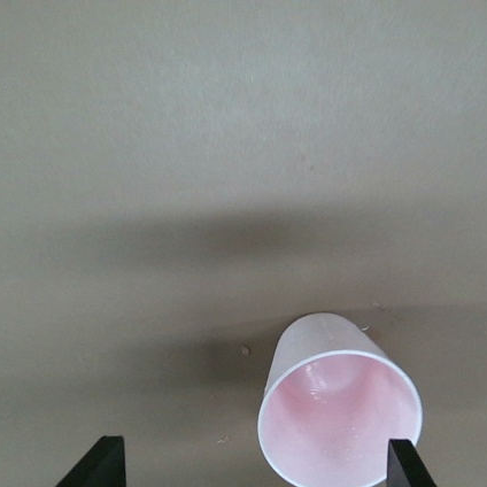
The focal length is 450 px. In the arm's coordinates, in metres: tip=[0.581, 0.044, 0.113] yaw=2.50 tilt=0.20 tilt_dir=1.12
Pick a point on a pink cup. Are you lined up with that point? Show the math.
Pink cup: at (337, 401)
Spot straight below the gripper: (262, 327)
Error right in the picture ~ 0.045 m
Error up in the picture ~ -0.044 m
Picture right, in the arm's axes = (cos(yaw), sin(yaw)) = (cos(2.50), sin(2.50)) = (-0.801, 0.598)
Picture up, in the arm's axes = (-sin(yaw), cos(yaw)) = (-0.598, -0.801)
Move = error right * picture right + error up * picture up = 0.045 * (-0.801, 0.598) + (-0.044) * (-0.598, -0.801) = (-0.010, 0.062) m
New position = tip + move = (0.581, 0.044) + (-0.010, 0.062) = (0.571, 0.106) m
Length of the move = sqrt((-0.010)**2 + 0.062**2) = 0.063 m
Lined up (within 0.02 m)? 0.063 >= 0.02, so no
